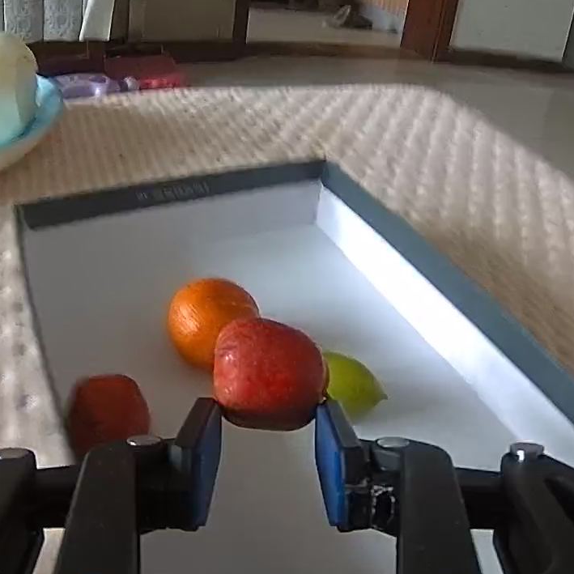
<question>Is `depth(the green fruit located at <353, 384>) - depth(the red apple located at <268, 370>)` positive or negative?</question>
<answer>positive</answer>
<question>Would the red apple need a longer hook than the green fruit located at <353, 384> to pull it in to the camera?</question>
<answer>no</answer>
